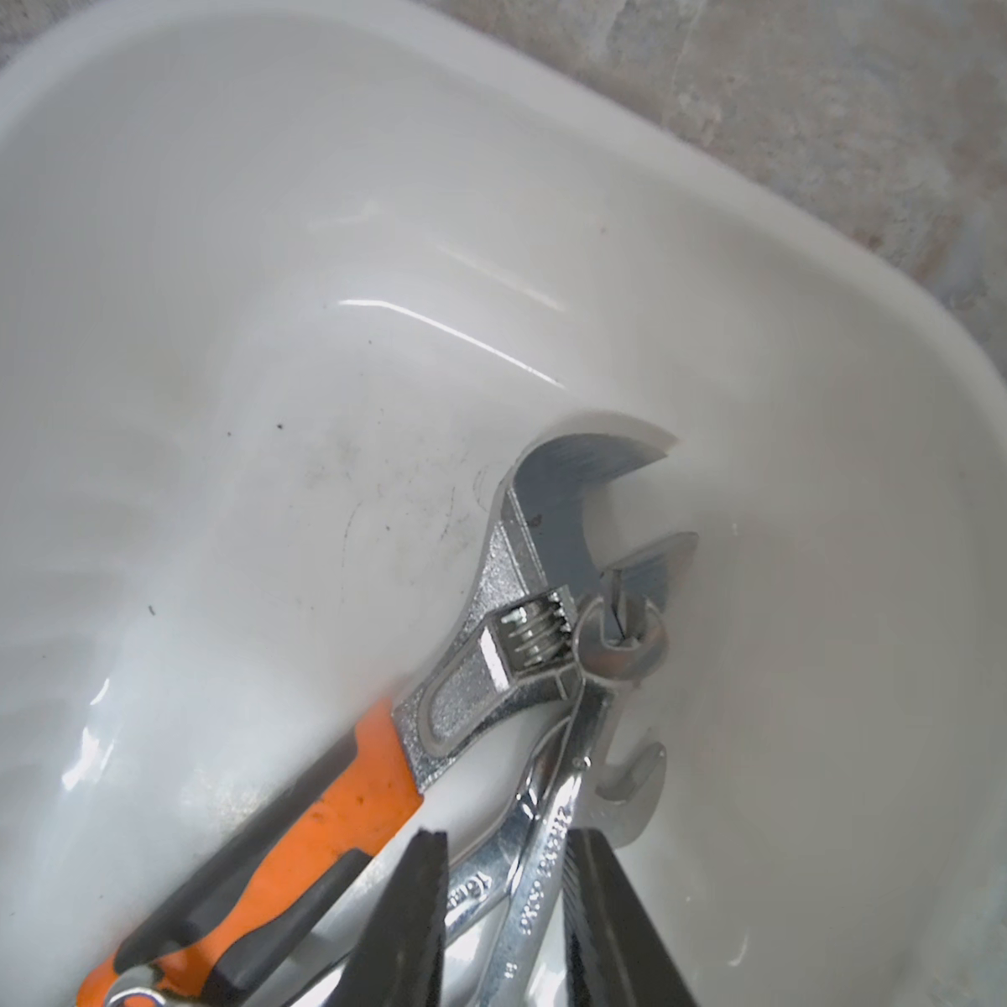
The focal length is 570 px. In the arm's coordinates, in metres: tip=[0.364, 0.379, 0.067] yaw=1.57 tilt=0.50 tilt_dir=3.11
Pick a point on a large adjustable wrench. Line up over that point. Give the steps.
Large adjustable wrench: at (230, 925)
Spot straight below the gripper: (513, 759)
Error right in the image ≈ -0.061 m
Error up in the image ≈ -0.031 m
Image right, in the arm's axes = (cos(yaw), sin(yaw)) = (cos(1.57), sin(1.57)) = (0.001, 1.000)
Image up, in the arm's axes = (-sin(yaw), cos(yaw)) = (-1.000, 0.001)
Move = error right × image right + error up × image up = -0.061 × (0.001, 1.000) + (-0.031) × (-1.000, 0.001) = (0.031, -0.061) m
New position = tip + move = (0.364, 0.379) + (0.031, -0.061) = (0.395, 0.318) m
Length of the move = √(0.031² + (-0.061)²) = 0.068 m
Already lined up (within 0.02 m)? 0.068 ≥ 0.02, so no
